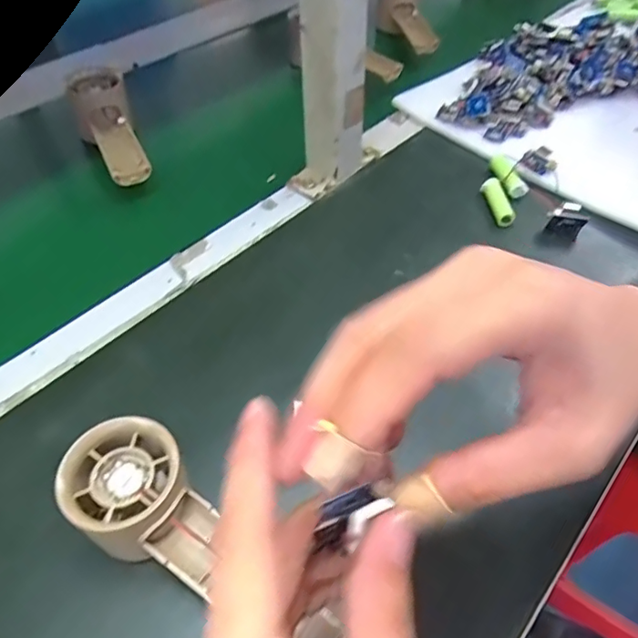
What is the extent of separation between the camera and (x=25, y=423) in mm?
338

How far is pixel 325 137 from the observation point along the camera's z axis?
463 millimetres

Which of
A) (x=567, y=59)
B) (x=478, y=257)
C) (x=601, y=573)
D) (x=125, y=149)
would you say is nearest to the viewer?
(x=478, y=257)

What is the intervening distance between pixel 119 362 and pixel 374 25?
0.622 metres

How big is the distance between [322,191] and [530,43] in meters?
0.334

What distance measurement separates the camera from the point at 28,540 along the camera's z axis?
0.299 metres

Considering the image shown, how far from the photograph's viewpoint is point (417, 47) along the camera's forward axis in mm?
635

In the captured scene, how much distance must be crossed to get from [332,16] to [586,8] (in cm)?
59.0

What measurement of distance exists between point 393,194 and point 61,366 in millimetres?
309

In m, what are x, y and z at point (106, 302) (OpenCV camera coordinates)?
(-0.159, -0.013, 0.398)

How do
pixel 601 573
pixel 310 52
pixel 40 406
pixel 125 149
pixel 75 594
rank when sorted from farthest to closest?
pixel 601 573 > pixel 125 149 > pixel 310 52 > pixel 40 406 > pixel 75 594

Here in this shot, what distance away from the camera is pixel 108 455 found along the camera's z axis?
0.878ft

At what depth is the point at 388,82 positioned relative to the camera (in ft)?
2.002

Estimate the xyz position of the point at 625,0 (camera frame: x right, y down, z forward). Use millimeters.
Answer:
(434, -451, 753)

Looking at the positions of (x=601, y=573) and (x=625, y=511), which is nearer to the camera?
(x=625, y=511)

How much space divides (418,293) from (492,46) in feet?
1.976

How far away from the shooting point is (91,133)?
511 mm

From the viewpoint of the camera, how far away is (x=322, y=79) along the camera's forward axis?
1.405 feet

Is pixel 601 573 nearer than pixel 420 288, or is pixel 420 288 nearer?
pixel 420 288

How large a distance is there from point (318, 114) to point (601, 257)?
270 mm

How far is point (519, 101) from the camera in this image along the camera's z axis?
1.784 ft

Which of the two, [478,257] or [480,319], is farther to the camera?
[478,257]

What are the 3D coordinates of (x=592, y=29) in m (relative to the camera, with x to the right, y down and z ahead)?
(0.293, -0.310, 0.569)
